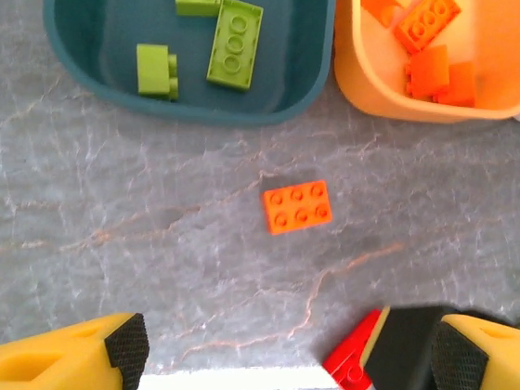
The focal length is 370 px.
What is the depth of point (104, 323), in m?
0.08
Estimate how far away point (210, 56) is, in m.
0.28
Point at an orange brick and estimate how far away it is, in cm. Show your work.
Position in the image: (296, 206)
Opposite edges: (266, 213), (329, 201)
Size in the image = sqrt((329 - 266)^2 + (213 - 201)^2) = 64 px
Actual size ≈ 5.0 cm
Distance from the camera = focal length * actual size / size in the image = 370 * 5.0 / 64 = 28.9 cm
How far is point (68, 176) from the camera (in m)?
0.25
